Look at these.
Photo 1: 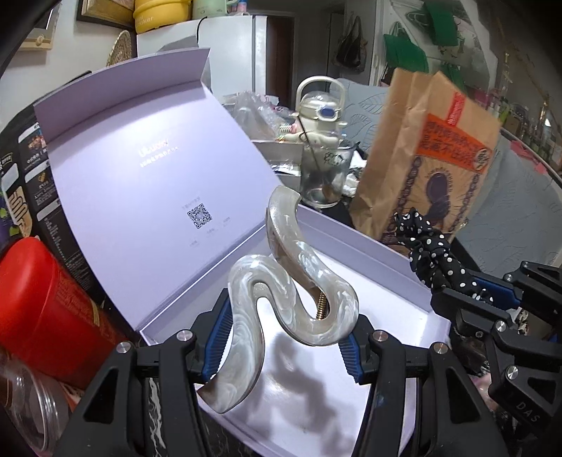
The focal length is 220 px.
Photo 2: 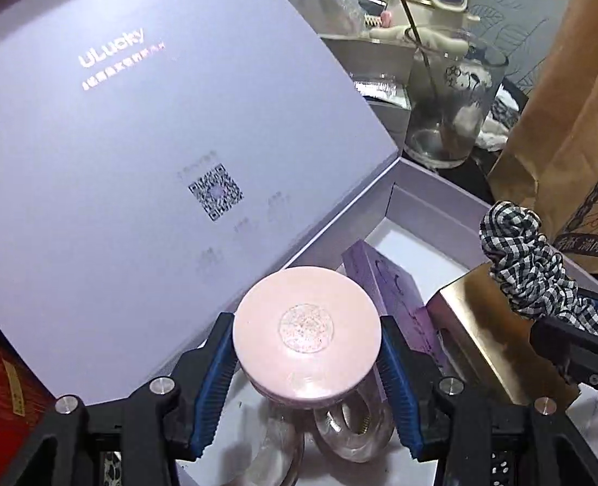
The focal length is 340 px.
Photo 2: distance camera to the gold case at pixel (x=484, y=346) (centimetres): 14.1
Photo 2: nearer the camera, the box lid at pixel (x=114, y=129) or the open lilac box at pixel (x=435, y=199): box lid
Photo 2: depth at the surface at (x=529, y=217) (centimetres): 12.3
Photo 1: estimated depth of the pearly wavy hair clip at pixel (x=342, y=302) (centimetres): 8.9
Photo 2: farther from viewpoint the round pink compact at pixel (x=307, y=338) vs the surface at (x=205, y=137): surface at (x=205, y=137)
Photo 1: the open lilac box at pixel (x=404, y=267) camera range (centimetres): 21.2
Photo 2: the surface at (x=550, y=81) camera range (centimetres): 14.9
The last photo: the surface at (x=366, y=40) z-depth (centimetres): 19.6
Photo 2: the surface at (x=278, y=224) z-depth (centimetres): 15.2
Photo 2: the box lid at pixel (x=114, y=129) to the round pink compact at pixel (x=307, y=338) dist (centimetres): 11.3
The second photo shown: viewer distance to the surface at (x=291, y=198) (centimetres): 15.6
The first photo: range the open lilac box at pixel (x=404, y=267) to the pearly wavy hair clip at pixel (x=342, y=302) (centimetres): 16.7
